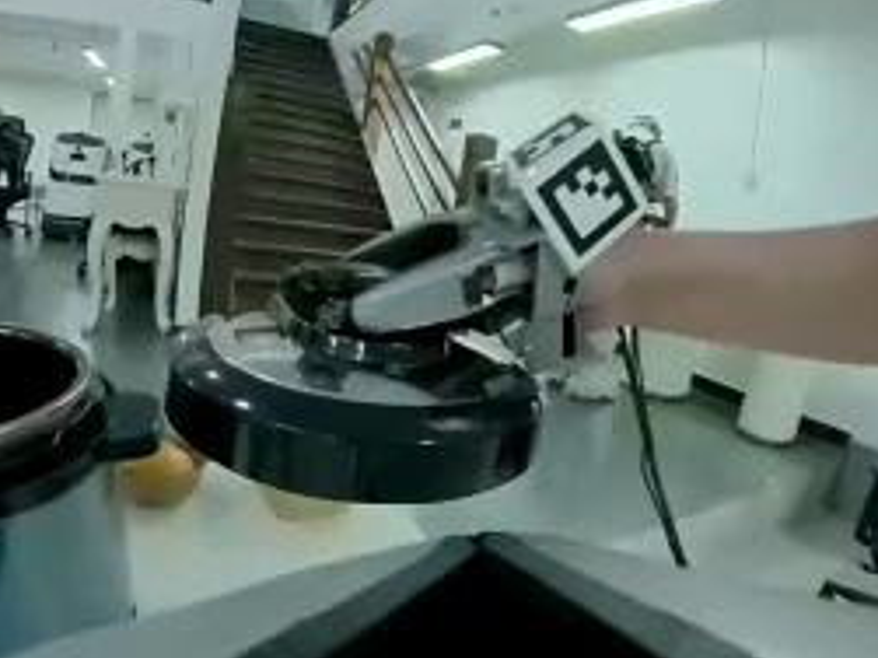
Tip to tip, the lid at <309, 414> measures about 20 centimetres.
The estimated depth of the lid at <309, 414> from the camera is 25 centimetres.
